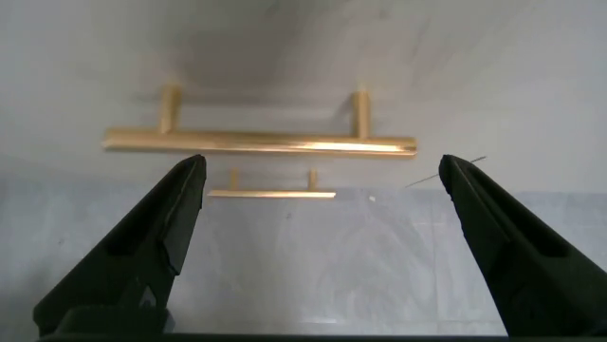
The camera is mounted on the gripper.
Looking at this photo, what's the depth of point [352, 315]?
=> around 528 millimeters
Distance of point [233, 313] relative to point [41, 212]?
=> around 365 millimeters
Let me know the depth of point [233, 313].
=> around 514 millimeters
I'd like the distance from the camera to point [301, 288].
=> around 526 millimeters
